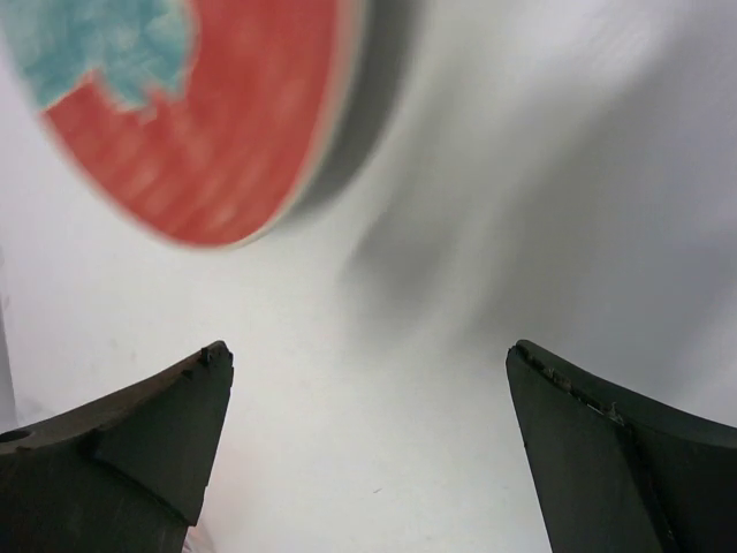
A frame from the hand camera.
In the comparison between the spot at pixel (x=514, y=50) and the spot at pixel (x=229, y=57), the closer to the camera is the spot at pixel (x=514, y=50).
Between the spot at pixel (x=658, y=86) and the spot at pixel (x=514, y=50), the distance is 4.4 cm.
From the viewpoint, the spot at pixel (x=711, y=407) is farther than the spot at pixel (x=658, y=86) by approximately 3.3 cm.
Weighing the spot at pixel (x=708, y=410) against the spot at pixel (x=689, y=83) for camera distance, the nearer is the spot at pixel (x=689, y=83).
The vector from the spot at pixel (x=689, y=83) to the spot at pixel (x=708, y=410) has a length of 11.4 cm.
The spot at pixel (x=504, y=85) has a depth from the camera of 15.4 cm.
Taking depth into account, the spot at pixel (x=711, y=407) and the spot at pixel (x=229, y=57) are 22.1 cm apart.
